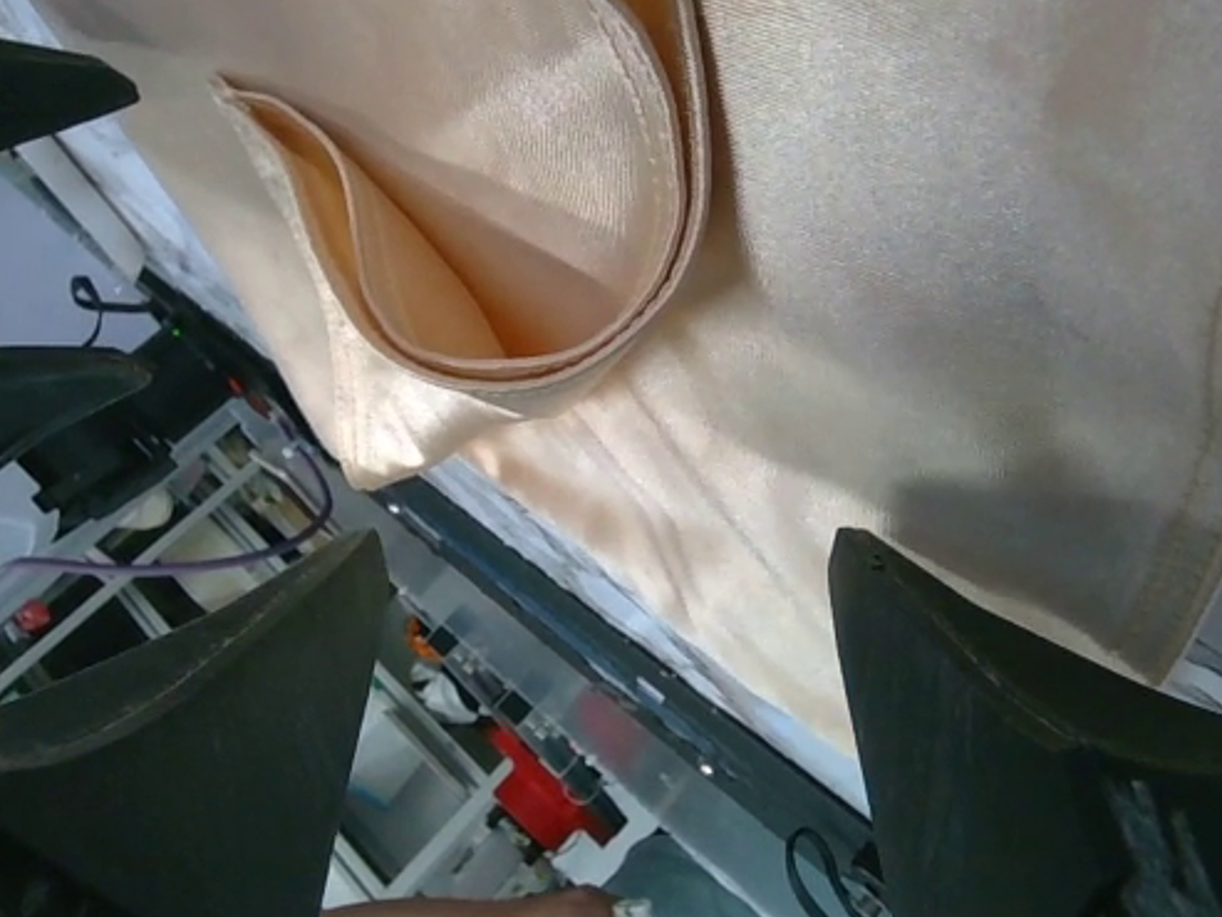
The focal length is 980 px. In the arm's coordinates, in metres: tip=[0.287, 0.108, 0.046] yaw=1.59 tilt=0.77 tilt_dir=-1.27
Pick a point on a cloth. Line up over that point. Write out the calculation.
Cloth: pixel (930, 184)
Going straight down, the gripper lands at: (744, 409)
Offset right in the image ≈ 0.018 m
Offset up in the image ≈ 0.067 m
Image right, in the arm's axes = (cos(yaw), sin(yaw)) = (cos(1.59), sin(1.59)) = (-0.019, 1.000)
Image up, in the arm's axes = (-sin(yaw), cos(yaw)) = (-1.000, -0.019)
Move = offset right · image right + offset up · image up = 0.018 · (-0.019, 1.000) + 0.067 · (-1.000, -0.019) = (-0.067, 0.017) m
Target = tip + move = (0.287, 0.108) + (-0.067, 0.017) = (0.220, 0.125) m
Distance to move = √((-0.067)² + 0.017²) = 0.069 m
Already lined up (within 0.02 m)? 0.069 ≥ 0.02, so no
